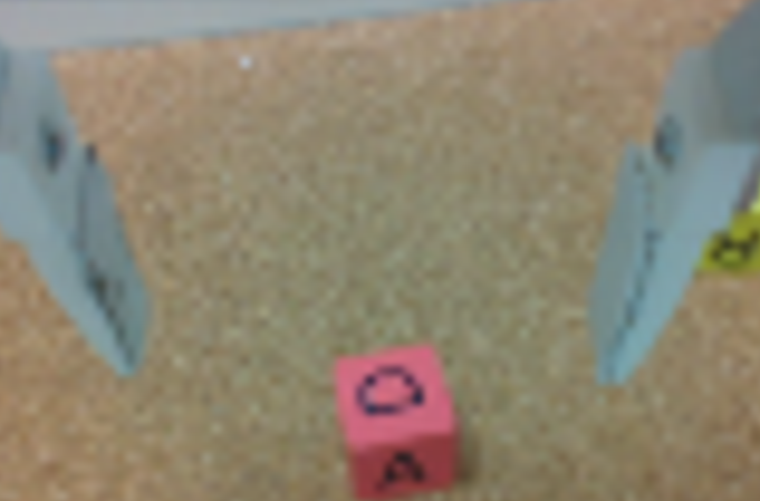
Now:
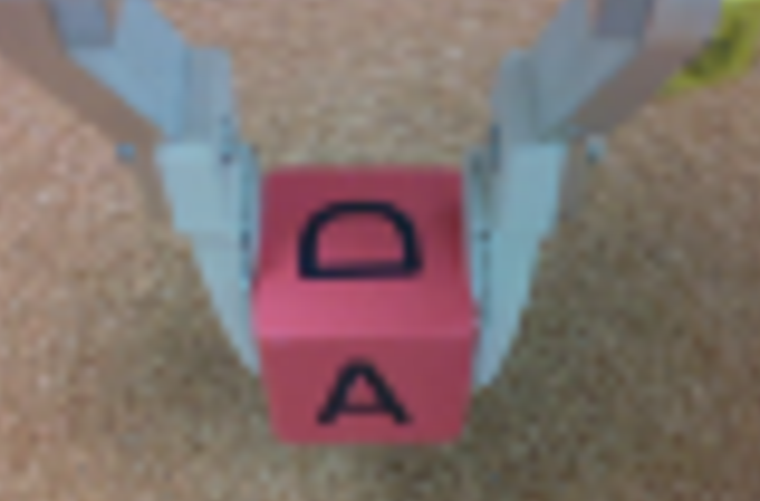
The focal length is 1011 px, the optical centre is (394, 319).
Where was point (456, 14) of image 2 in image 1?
[559, 178]
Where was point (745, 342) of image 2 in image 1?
[682, 475]
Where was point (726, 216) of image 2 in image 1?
[708, 379]
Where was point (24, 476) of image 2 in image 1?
[143, 417]
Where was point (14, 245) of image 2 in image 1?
[190, 266]
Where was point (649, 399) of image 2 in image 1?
[589, 494]
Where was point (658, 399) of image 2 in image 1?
[597, 496]
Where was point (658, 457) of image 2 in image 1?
out of view
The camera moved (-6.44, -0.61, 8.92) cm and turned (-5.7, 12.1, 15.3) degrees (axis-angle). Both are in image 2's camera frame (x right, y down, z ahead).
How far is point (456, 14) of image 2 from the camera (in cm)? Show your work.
In image 1: (559, 178)
Lens distortion: small
Corrected for the turn = (559, 178) rotated by (5.7, -12.1, -15.3) degrees = (290, 65)
Shift in x = 290 - 456 = -166 px
Pixels from centre = 290 - 394 = -104 px
Depth = (focal length * move right - pixels from centre * move ahead) / shift = (1011 * (-6.44) - (-104) * 8.92) / (-166) = (-6510.84 - (-927.68)) / (-166) = -5583.16 / (-166) = 33.6 cm
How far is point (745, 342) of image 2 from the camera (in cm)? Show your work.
In image 1: (682, 475)
Lens distortion: small
Corrected for the turn = (682, 475) rotated by (5.7, -12.1, -15.3) degrees = (478, 320)
Shift in x = 478 - 745 = -267 px
Pixels from centre = 478 - 394 = 84 px
Depth = (focal length * move right - pixels from centre * move ahead) / shift = (1011 * (-6.44) - 84 * 8.92) / (-267) = (-6510.84 - 749.28) / (-267) = -7260.12 / (-267) = 27.2 cm
